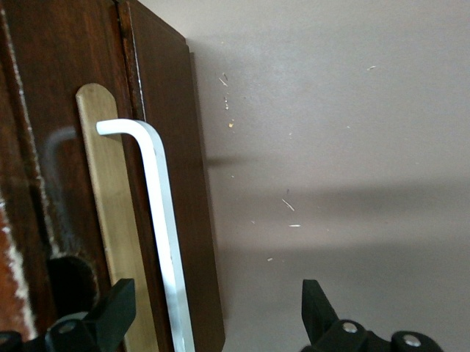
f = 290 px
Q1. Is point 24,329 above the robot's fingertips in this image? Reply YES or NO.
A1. NO

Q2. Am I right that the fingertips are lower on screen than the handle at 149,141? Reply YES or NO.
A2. YES

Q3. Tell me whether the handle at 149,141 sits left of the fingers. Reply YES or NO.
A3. YES

